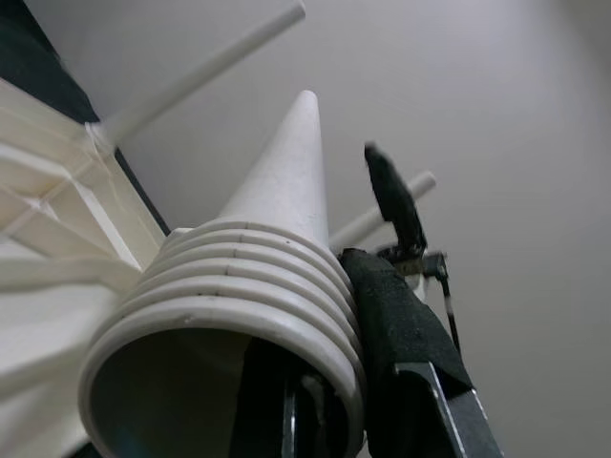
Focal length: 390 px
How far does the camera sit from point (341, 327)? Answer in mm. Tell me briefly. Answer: I'd say 63 mm.
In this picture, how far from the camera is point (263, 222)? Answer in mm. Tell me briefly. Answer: About 73 mm.
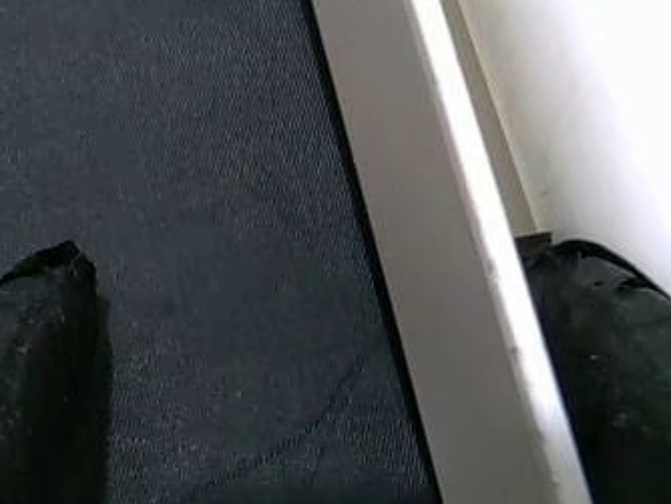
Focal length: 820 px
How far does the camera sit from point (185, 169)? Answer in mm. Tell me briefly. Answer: I'd say 126 mm.
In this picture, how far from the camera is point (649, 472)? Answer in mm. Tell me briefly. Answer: About 74 mm.
